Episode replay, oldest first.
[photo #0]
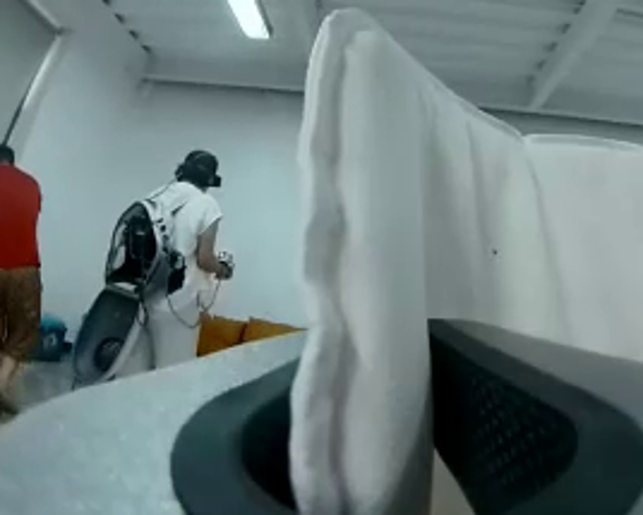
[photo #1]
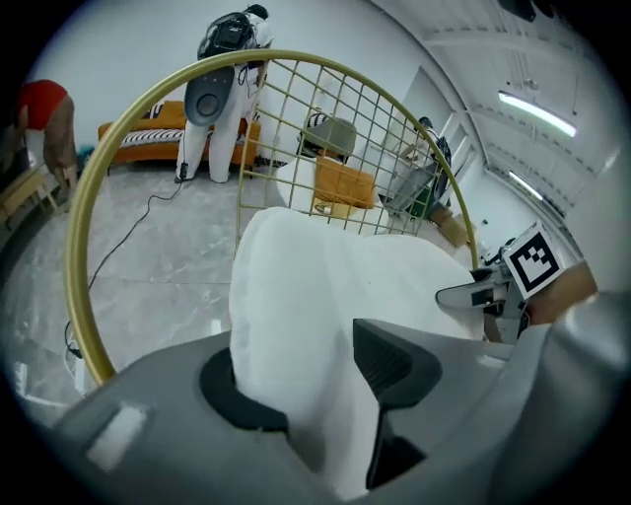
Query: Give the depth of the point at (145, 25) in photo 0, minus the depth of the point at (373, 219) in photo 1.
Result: 1.72m
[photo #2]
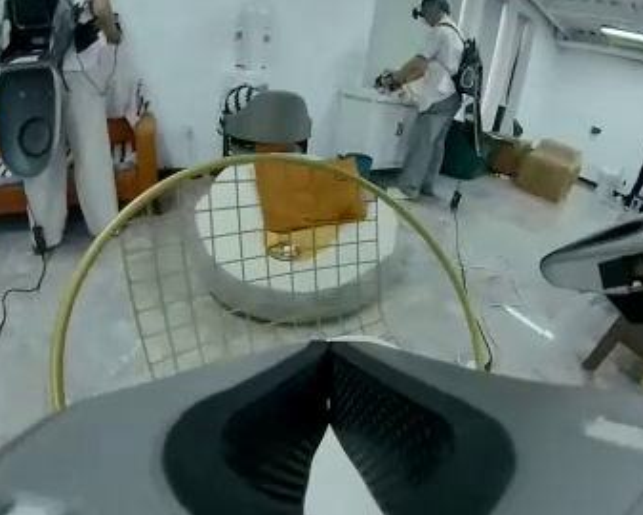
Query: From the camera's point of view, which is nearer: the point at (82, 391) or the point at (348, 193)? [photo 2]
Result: the point at (82, 391)
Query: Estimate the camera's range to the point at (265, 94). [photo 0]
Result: around 3.27m
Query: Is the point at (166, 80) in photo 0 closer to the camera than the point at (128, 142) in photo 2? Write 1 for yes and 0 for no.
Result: 0
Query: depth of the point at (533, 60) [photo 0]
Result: around 2.25m
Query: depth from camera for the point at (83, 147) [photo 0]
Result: around 3.01m
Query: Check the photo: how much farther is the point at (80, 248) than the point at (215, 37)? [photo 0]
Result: around 0.47m
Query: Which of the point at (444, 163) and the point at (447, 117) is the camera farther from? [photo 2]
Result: the point at (444, 163)
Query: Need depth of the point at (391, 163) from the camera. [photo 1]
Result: around 1.90m
